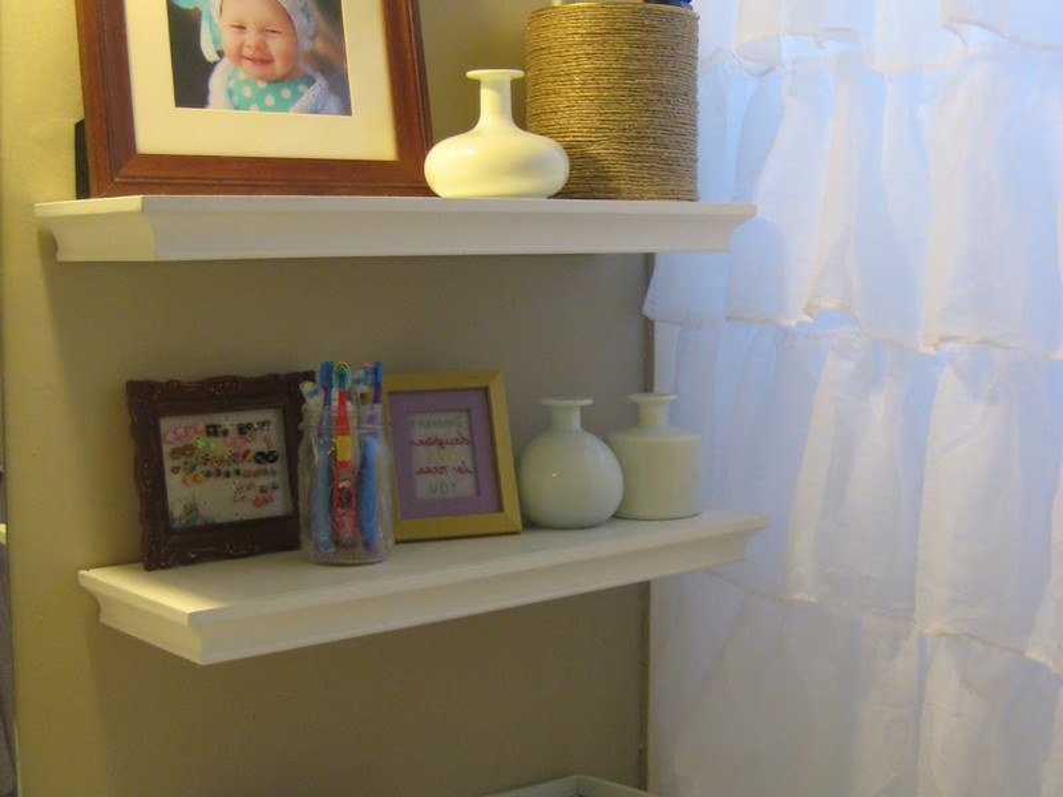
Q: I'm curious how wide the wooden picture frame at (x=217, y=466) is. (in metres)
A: Around 0.15 m, I'd say.
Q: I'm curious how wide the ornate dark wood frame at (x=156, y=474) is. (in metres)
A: Around 0.17 m, I'd say.
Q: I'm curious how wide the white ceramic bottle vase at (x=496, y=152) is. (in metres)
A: Around 0.12 m, I'd say.
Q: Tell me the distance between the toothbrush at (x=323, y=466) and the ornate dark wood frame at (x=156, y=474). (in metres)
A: Roughly 0.15 m.
